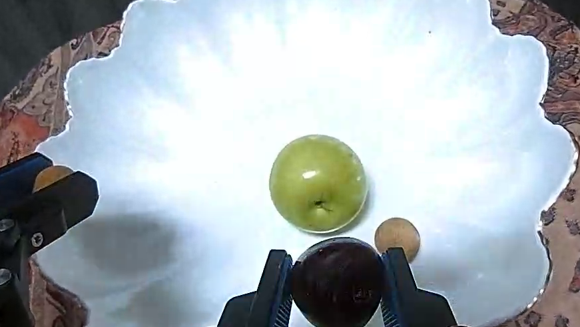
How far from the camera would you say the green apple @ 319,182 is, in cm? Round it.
Maybe 19 centimetres.
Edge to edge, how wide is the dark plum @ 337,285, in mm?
28 millimetres, roughly.
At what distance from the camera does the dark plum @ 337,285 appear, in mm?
Looks like 105 millimetres.
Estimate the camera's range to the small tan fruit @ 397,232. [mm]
Maybe 194 millimetres.
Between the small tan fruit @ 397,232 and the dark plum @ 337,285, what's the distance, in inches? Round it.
4 inches
